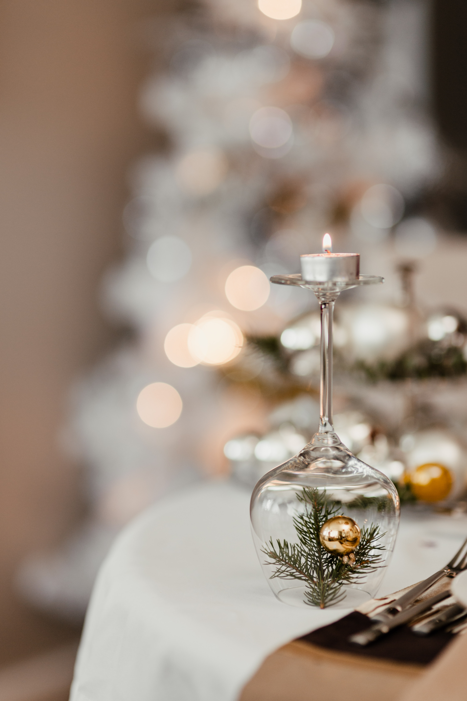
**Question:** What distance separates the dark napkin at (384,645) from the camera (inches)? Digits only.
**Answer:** 23.8

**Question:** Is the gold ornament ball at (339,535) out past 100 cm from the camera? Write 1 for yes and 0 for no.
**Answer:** 0

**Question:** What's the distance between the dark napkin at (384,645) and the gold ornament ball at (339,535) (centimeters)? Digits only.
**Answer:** 7.8

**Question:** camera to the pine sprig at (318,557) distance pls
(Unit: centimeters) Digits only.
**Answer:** 66.0

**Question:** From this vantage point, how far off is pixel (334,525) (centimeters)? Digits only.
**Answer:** 65.3

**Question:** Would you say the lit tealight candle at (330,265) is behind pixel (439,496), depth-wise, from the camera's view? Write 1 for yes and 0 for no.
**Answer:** 0

